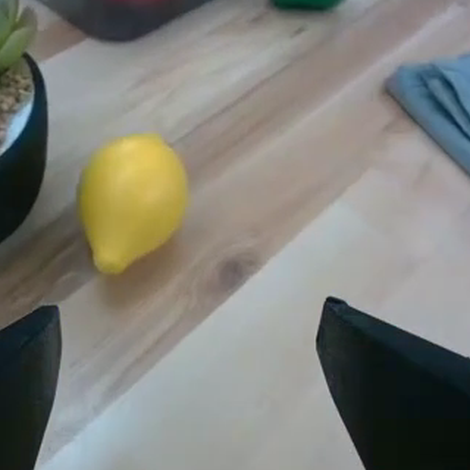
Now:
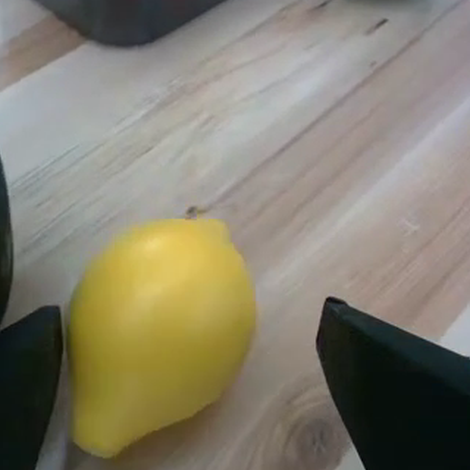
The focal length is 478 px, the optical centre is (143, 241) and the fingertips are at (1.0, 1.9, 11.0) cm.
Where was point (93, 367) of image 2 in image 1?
[97, 206]
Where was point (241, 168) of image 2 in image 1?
[195, 120]
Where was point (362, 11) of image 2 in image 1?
[288, 21]
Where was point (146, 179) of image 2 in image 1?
[130, 127]
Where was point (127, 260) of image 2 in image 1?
[117, 155]
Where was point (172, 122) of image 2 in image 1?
[149, 92]
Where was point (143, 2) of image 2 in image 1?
[131, 9]
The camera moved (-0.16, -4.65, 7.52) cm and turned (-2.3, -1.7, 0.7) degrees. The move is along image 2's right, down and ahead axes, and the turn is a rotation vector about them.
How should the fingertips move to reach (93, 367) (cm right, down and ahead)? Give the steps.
Same point in image 1: (97, 206)
Lens distortion: small
With the camera's turn undone = (97, 206) rotated by (2.3, 1.7, -0.7) degrees = (111, 187)
Disparity in y = 187 - 367 = -180 px
Pixels from centre = 187 - 241 = -54 px
Depth = (focal length × move down - pixels from centre × move ahead) / disparity = (478 × (-4.65) - (-54) × 7.52) / (-180) = (-2222.7 - (-406.08)) / (-180) = -1816.62 / (-180) = 10.1 cm
Right of the camera = (x - centre x) × depth / focal length = (93 - 143) × 10.1 / 478 = -1.1 cm
Down from the camera = (y - centre y) × depth / focal length = (367 - 241) × 10.1 / 478 = 2.7 cm
Offset = (right, down, depth) - fingertips = (-1.1, 2.7, 10.1) - (1.0, 1.9, 11.0) = (-2.1, 0.8, -0.9) cm
Between the fingers? maybe
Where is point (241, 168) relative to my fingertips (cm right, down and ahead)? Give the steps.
Same point in image 1: (195, 120)
Lens distortion: small
With the camera's turn undone = (195, 120) rotated by (2.3, 1.7, -0.7) degrees = (208, 98)
Disparity in y = 98 - 168 = -70 px
Pixels from centre = 98 - 241 = -143 px
Depth = (focal length × move down - pixels from centre × move ahead) / disparity = (478 × (-4.65) - (-143) × 7.52) / (-70) = (-2222.7 - (-1075.36)) / (-70) = -1147.34 / (-70) = 16.4 cm
Right of the camera = (x - centre x) × depth / focal length = (241 - 143) × 16.4 / 478 = 3.4 cm
Down from the camera = (y - centre y) × depth / focal length = (168 - 241) × 16.4 / 478 = -2.5 cm
Offset = (right, down, depth) - fingertips = (3.4, -2.5, 16.4) - (1.0, 1.9, 11.0) = (2.4, -4.4, 5.4) cm
Between the fingers? no
